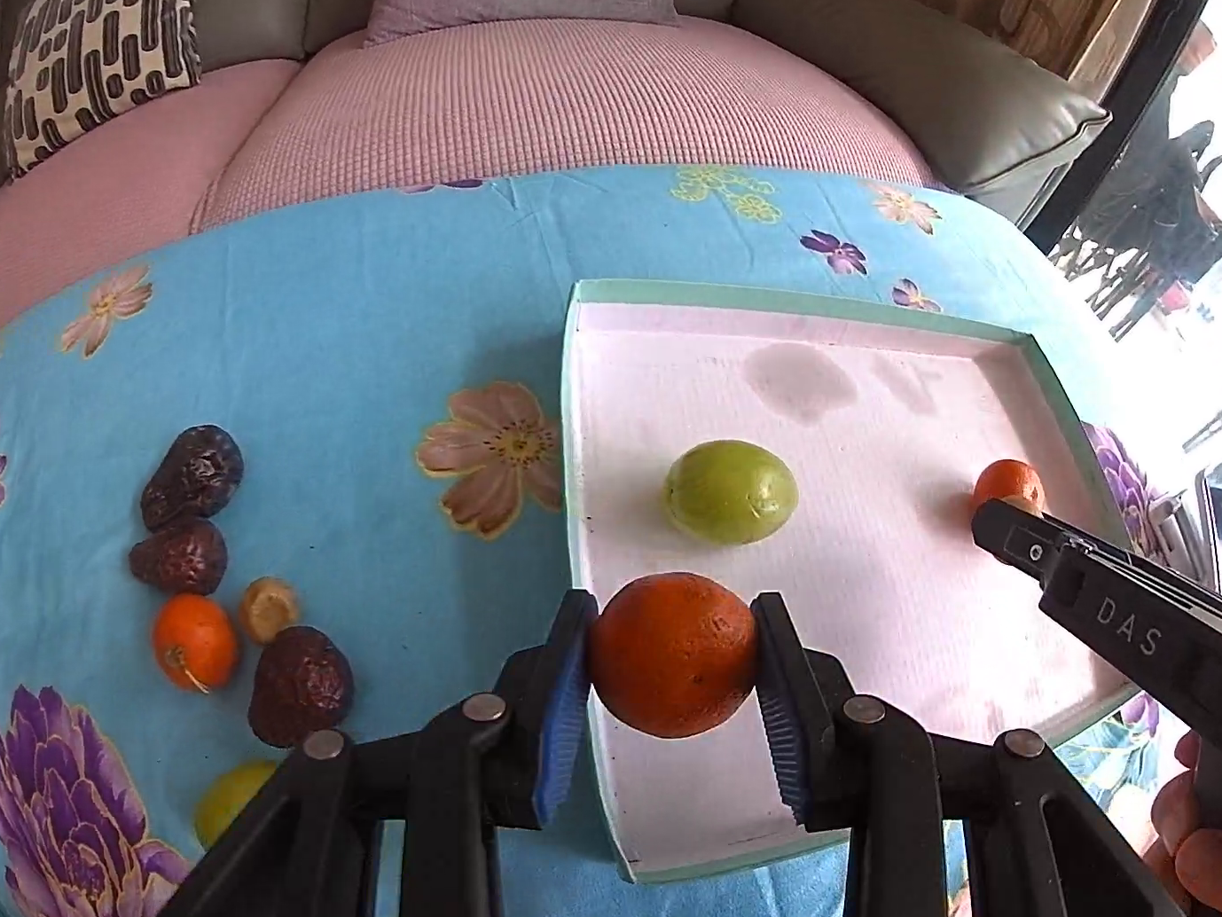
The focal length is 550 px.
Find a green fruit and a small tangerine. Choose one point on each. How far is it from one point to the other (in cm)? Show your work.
Green fruit: pixel (729, 489), depth ≈ 18.5 cm
Small tangerine: pixel (1009, 482), depth ≈ 22.1 cm
Difference in the image plane ≈ 14.1 cm
Depth difference = 22.1 - 18.5 = 3.6 cm
Straight-line distance = √(difference in the image plane² + depth difference²) = √(14.1² + 3.6²) = 14.6 cm
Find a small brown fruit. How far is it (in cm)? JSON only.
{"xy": [270, 607], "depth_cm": 14.7}
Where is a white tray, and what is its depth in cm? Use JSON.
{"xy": [836, 309], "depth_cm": 26.6}
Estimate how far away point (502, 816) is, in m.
0.062
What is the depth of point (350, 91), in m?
0.366
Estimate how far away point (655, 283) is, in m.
0.239
